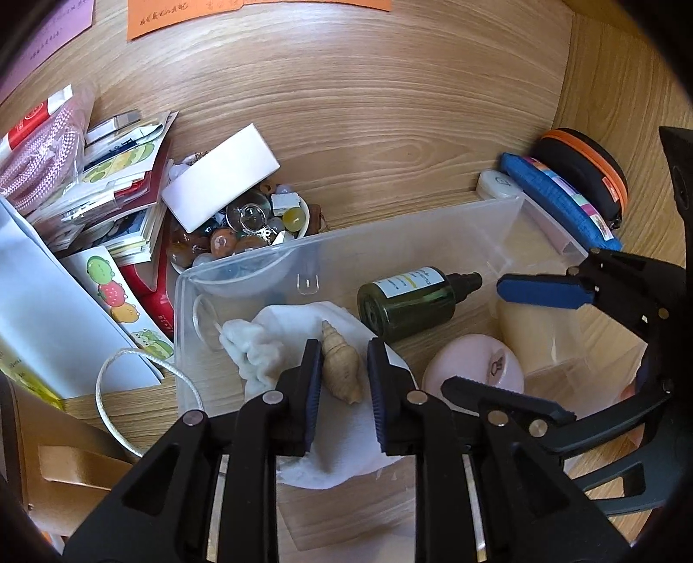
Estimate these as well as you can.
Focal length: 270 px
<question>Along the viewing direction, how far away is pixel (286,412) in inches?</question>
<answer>Approximately 2.9 inches.</answer>
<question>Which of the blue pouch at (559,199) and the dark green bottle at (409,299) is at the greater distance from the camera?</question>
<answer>The blue pouch.</answer>
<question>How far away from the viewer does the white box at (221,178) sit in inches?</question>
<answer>Roughly 5.3 inches.</answer>
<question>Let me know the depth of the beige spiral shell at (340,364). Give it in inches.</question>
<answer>The camera is 4.3 inches from the beige spiral shell at (340,364).</answer>
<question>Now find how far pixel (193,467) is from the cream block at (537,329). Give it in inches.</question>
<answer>Close to 6.8 inches.</answer>
